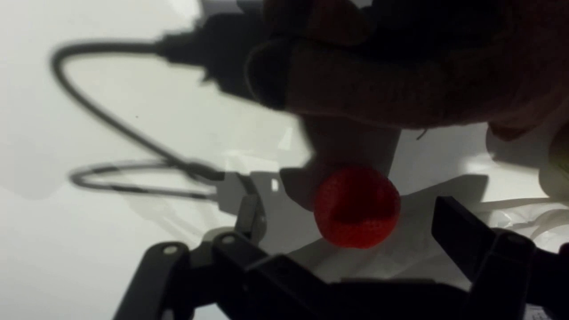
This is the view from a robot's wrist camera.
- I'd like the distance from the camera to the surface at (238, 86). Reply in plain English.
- Relative to the camera, the surface at (238, 86) sits at a depth of 6.5 inches.
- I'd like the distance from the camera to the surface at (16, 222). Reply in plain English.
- Relative to the camera, the surface at (16, 222) sits at a depth of 8.6 inches.
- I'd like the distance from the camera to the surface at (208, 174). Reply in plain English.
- Relative to the camera, the surface at (208, 174) sits at a depth of 7.6 inches.
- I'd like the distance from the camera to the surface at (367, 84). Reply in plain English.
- Relative to the camera, the surface at (367, 84) sits at a depth of 4.3 inches.
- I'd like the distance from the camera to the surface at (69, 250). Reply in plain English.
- Relative to the camera, the surface at (69, 250) sits at a depth of 9.0 inches.
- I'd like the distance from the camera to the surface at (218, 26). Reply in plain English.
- Relative to the camera, the surface at (218, 26) sits at a depth of 6.0 inches.
